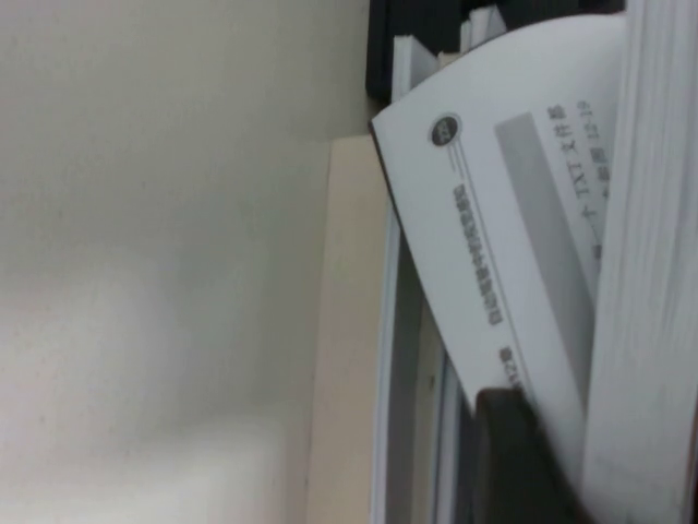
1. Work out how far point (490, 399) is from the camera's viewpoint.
Roughly 107 mm from the viewpoint.
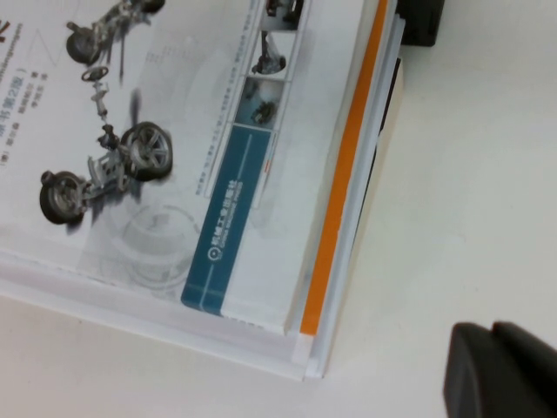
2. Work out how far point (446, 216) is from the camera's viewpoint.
Roughly 328 mm from the viewpoint.
